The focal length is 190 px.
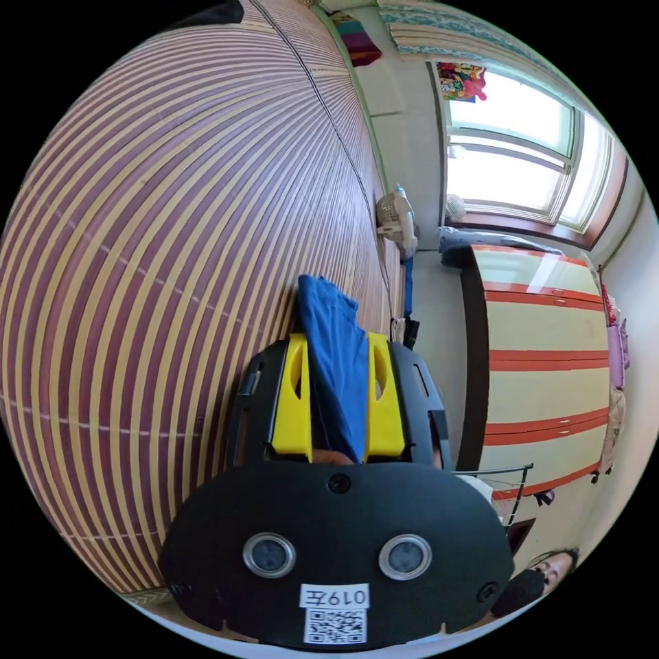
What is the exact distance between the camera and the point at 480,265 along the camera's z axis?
2.057 m

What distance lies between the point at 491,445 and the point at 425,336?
7.008 ft

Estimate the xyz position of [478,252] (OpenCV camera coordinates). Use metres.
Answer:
(2.099, -1.208, 2.165)

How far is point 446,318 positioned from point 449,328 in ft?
0.659

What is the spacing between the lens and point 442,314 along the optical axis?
3158 mm

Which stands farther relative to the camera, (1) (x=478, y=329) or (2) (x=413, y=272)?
(2) (x=413, y=272)

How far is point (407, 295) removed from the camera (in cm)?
323.1

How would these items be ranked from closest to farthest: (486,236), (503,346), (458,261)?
1. (503,346)
2. (486,236)
3. (458,261)

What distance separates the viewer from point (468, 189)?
2.305 m

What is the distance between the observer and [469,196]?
2466mm

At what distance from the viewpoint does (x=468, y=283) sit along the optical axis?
263.7cm

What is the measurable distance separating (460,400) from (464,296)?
1.803m

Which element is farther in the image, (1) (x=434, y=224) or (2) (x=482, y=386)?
(1) (x=434, y=224)

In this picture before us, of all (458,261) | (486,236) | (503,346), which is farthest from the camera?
(458,261)

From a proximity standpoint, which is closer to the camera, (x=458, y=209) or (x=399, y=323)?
(x=399, y=323)

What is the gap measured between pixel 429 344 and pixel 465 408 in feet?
4.083

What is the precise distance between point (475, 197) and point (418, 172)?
1476 mm

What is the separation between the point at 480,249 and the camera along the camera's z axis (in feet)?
7.116

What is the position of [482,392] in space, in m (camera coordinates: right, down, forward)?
(1.735, 0.657, 1.787)

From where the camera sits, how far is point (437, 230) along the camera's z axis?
9.112 feet

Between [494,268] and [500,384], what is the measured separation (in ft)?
4.955

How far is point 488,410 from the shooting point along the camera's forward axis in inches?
59.51

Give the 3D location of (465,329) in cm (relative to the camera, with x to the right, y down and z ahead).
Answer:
(226.0, -11.5, 286.7)
